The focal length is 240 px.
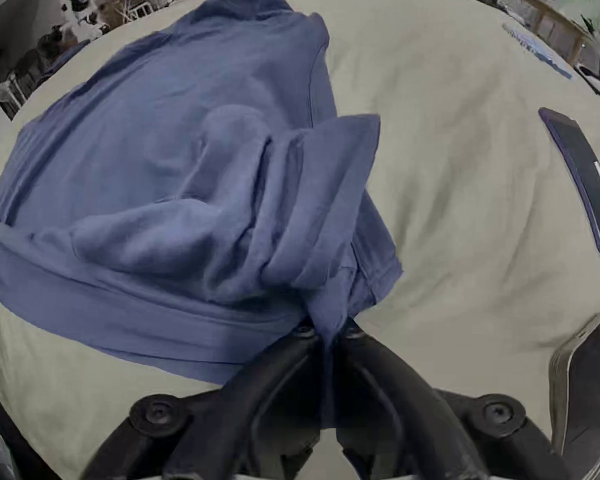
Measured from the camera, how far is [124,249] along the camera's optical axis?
10.0 cm

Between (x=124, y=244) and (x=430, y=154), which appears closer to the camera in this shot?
(x=124, y=244)

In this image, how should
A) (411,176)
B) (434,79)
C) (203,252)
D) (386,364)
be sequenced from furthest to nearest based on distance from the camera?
(434,79) → (411,176) → (203,252) → (386,364)

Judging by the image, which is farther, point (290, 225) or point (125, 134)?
point (125, 134)

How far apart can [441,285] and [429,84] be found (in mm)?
171

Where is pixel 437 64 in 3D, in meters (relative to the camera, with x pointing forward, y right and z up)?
(0.166, 0.136, 0.176)

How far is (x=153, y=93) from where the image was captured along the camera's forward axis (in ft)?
0.440

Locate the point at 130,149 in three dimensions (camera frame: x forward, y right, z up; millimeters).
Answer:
(125, -116, 56)

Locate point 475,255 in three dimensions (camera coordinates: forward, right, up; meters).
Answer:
(0.104, 0.094, -0.011)

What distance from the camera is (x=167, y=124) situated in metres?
0.125

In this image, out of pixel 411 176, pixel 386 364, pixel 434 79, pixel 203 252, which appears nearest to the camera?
pixel 386 364

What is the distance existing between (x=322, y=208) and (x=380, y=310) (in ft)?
0.187

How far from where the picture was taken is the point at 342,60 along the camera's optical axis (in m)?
0.174

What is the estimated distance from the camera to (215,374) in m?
0.093

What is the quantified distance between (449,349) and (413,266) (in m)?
0.046

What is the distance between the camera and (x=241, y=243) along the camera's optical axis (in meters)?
0.095

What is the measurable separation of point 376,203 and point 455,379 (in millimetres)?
102

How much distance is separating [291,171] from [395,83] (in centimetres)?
14.2

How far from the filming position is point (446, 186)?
0.119 m

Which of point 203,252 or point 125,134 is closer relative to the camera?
point 203,252

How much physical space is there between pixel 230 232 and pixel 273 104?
77 millimetres

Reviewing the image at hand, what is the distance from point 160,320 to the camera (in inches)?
3.91

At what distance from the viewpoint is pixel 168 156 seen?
0.120 meters
